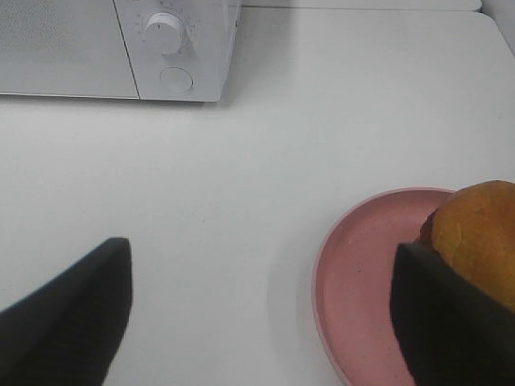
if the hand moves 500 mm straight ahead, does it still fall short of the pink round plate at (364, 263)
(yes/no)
no
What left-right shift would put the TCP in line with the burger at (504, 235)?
right: 147 mm
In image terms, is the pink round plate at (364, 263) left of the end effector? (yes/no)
no
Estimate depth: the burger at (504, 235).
284 mm
